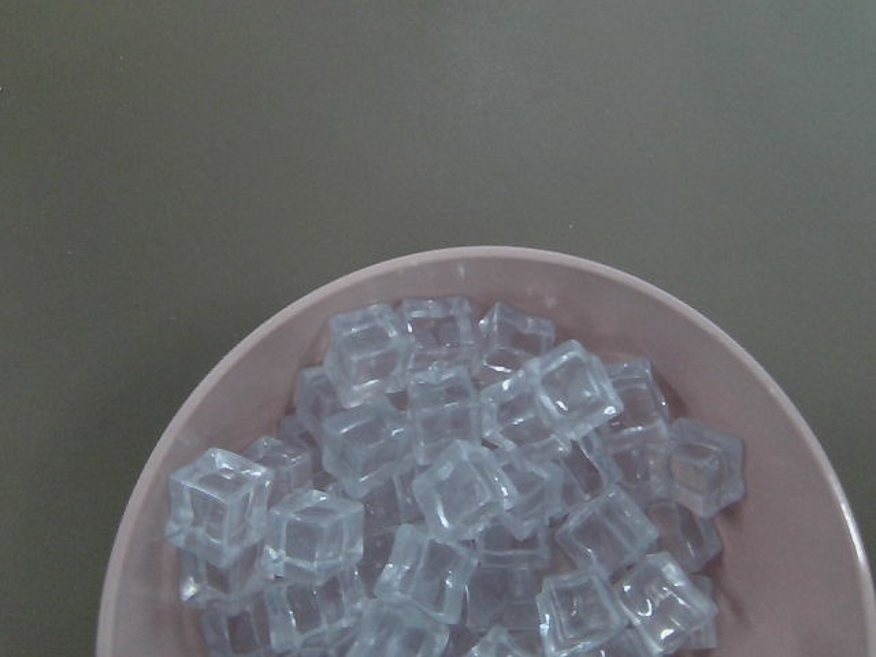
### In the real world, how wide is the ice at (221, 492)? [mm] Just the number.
28

